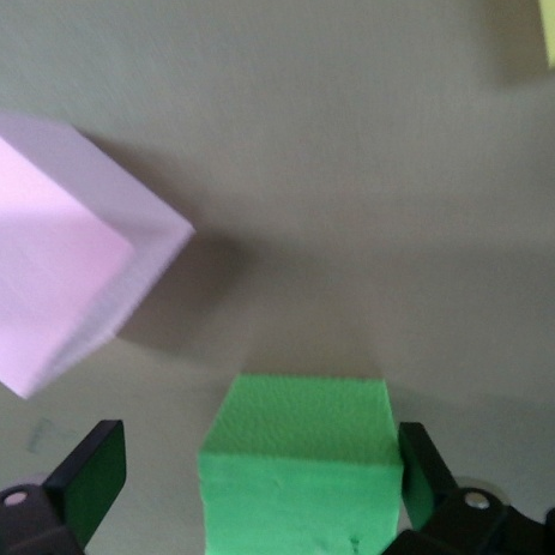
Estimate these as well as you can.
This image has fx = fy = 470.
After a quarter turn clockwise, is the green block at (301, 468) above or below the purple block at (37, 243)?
below
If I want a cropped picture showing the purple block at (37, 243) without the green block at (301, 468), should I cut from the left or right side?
right
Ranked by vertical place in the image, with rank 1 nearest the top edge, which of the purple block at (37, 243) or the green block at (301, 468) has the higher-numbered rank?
the green block
